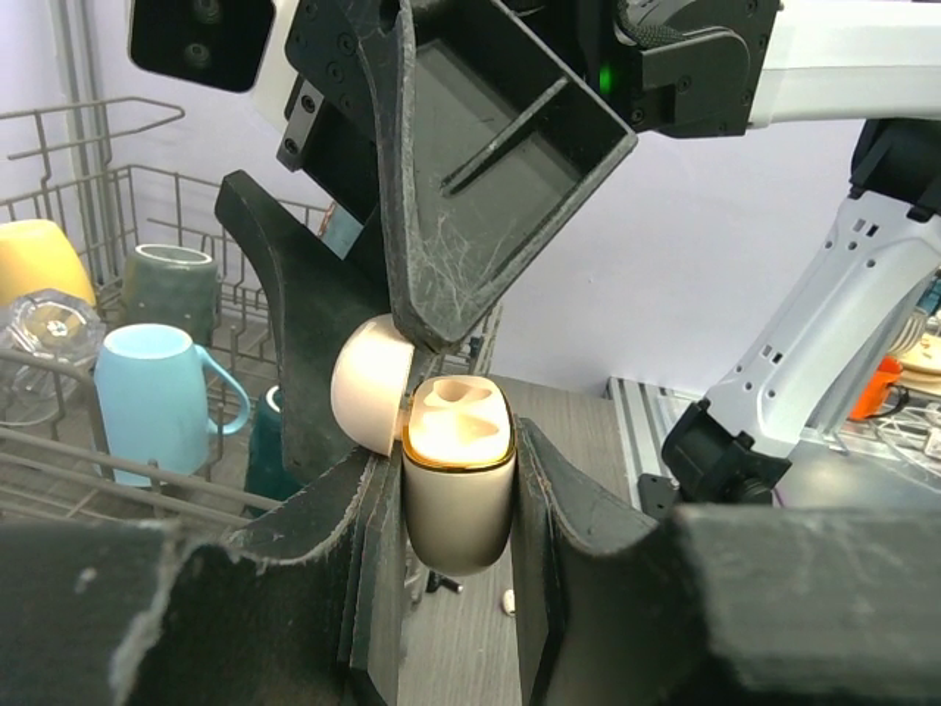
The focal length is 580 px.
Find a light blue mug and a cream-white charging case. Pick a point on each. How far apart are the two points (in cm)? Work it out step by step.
Light blue mug: pixel (149, 371), depth: about 40.2 cm
Cream-white charging case: pixel (456, 427), depth: about 11.6 cm
Offset in the image plane: about 22.3 cm
Depth offset = 40.2 - 11.6 = 28.6 cm
Distance = sqrt(offset in the image plane^2 + depth offset^2) = sqrt(22.3^2 + 28.6^2) = 36.3 cm
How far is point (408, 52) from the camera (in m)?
0.131
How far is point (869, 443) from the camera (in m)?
0.758
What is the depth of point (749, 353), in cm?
45.1
